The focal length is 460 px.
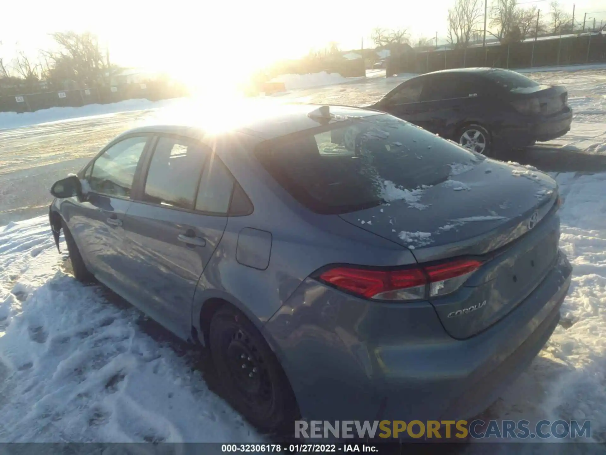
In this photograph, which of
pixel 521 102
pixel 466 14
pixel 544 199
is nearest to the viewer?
pixel 544 199

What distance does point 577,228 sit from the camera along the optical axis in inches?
187

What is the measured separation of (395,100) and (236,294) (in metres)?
7.50

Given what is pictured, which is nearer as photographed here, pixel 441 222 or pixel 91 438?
pixel 441 222

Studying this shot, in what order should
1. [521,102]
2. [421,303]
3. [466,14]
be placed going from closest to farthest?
[421,303] < [521,102] < [466,14]

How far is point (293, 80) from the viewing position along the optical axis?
45.5 m

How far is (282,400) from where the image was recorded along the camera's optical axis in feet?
7.68

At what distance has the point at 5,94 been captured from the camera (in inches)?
1476

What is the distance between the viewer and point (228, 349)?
8.68ft

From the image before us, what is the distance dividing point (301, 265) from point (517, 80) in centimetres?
725

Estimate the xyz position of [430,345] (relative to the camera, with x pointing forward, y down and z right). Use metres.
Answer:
(1.91, 0.49, 0.53)

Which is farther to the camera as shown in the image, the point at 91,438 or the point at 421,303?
the point at 91,438

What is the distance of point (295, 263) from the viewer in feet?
6.86

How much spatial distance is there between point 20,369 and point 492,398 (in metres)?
3.28

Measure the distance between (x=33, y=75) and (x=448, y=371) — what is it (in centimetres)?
5356

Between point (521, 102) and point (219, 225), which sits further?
point (521, 102)

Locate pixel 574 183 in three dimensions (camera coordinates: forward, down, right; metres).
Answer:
(6.13, -0.59, 3.63)

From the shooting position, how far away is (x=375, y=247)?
75.8 inches

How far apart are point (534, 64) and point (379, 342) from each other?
35.3m

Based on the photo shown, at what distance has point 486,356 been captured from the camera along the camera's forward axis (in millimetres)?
1992

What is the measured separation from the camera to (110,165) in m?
3.90

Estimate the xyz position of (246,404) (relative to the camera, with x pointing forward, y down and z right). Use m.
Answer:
(2.66, 1.03, -0.32)

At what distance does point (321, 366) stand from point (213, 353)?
3.31 feet
